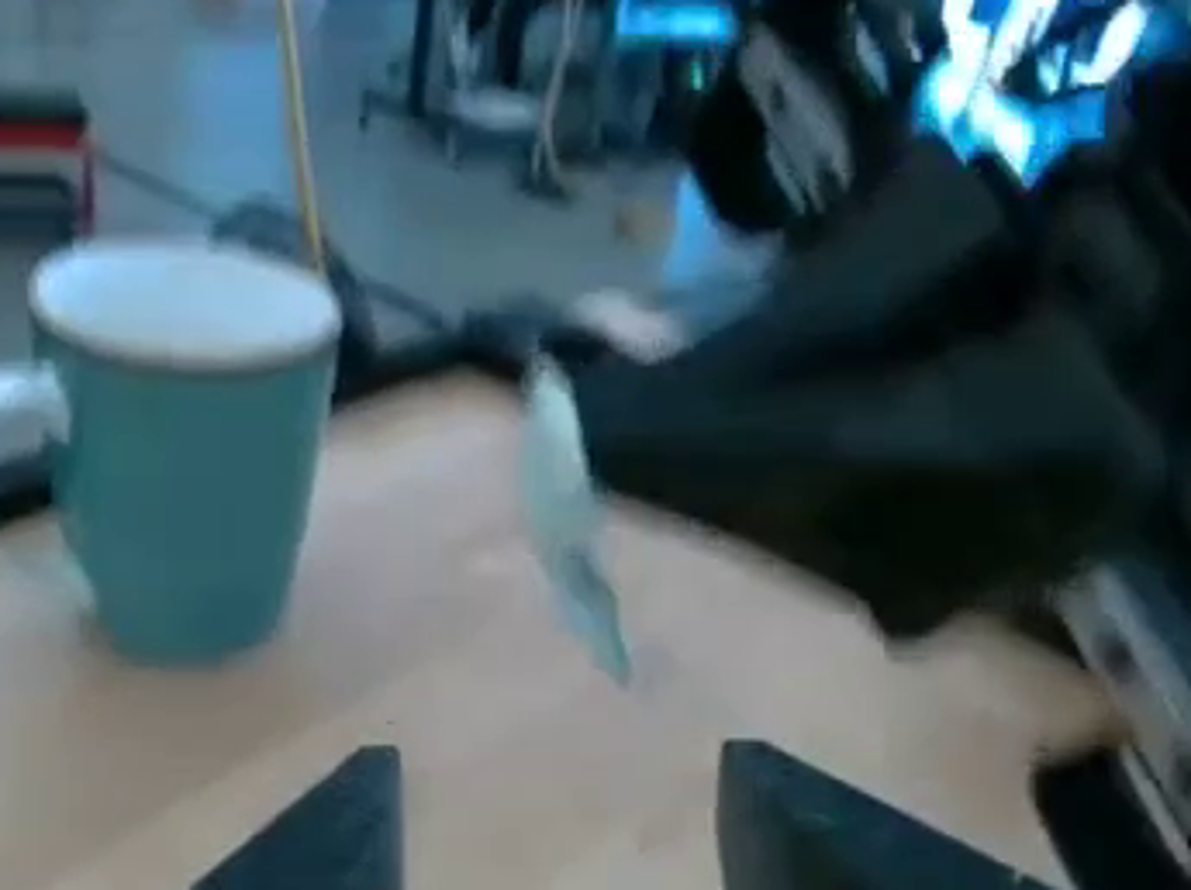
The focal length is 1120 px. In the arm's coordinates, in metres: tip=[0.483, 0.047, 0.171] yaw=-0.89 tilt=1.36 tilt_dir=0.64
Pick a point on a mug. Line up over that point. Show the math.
Mug: pixel (177, 381)
Spot straight below the gripper: below the image
Gap right in the image ≈ -0.076 m
Gap up in the image ≈ 0.210 m
Image right, in the arm's axes = (cos(yaw), sin(yaw)) = (cos(-0.89), sin(-0.89)) = (0.629, -0.777)
Image up, in the arm's axes = (-sin(yaw), cos(yaw)) = (0.777, 0.629)
Move = gap right × image right + gap up × image up = -0.076 × (0.629, -0.777) + 0.210 × (0.777, 0.629) = (0.115, 0.191) m
New position = tip + move = (0.483, 0.047) + (0.115, 0.191) = (0.598, 0.238) m
Length of the move = √(0.115² + 0.191²) = 0.223 m
Lined up before moving (within 0.02 m)? 0.223 ≥ 0.02, so no
